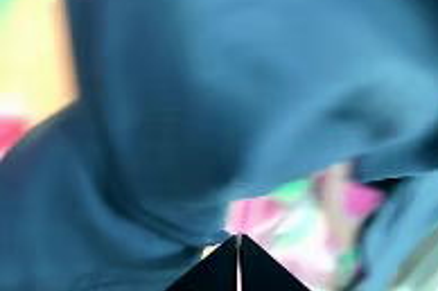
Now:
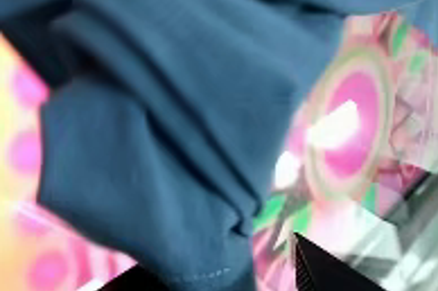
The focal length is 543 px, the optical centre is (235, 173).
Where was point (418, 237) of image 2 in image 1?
[412, 271]
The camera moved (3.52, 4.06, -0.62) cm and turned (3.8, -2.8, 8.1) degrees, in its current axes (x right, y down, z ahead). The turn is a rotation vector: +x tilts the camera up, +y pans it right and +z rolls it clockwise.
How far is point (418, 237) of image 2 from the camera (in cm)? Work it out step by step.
Same point in image 1: (412, 271)
Lens distortion: small
Corrected for the turn = (412, 271) rotated by (-3.8, 2.8, -8.1) degrees = (459, 282)
Parallax in y = 282 - 237 = 45 px
Pixels from centre = 282 - 173 = 109 px
Depth = (focal length · move down - pixels from centre · move ahead) / parallax = (543 · 4.06 - 109 · (-0.62)) / 45 = (2204.58 - (-67.58)) / 45 = 2272.16 / 45 = 50.5 cm
